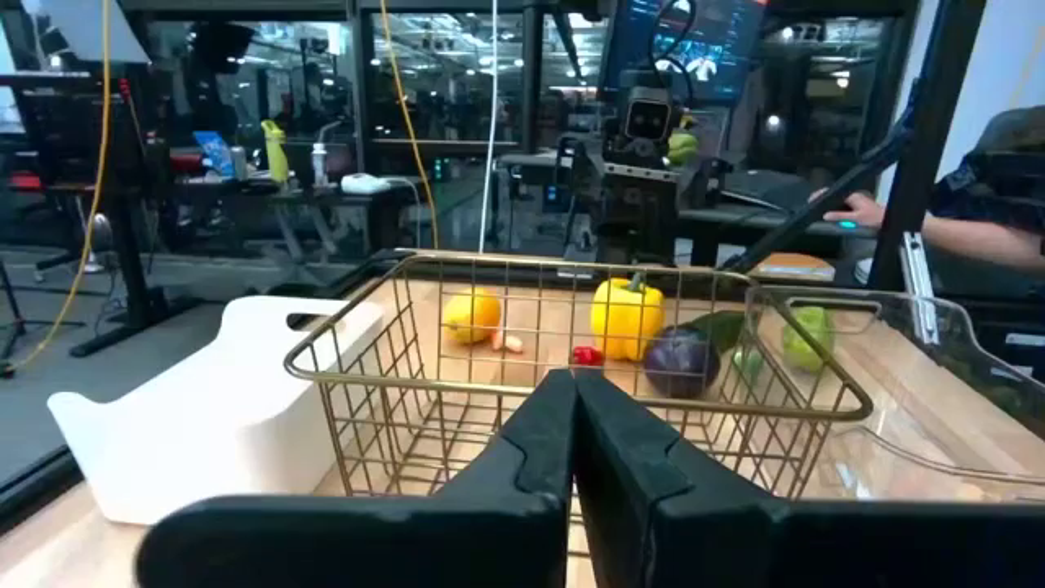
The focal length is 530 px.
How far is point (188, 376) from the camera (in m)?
0.40
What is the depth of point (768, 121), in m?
3.31
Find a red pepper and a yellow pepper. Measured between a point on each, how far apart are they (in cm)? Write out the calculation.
Red pepper: at (585, 353), depth ≈ 51.8 cm
Yellow pepper: at (626, 302), depth ≈ 50.9 cm
Difference in the image plane ≈ 6.3 cm
Depth difference = 51.8 - 50.9 = 0.9 cm
Total distance = sqrt(difference in the image plane^2 + depth difference^2) = sqrt(6.3^2 + 0.9^2) = 6.4 cm
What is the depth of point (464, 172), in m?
3.36
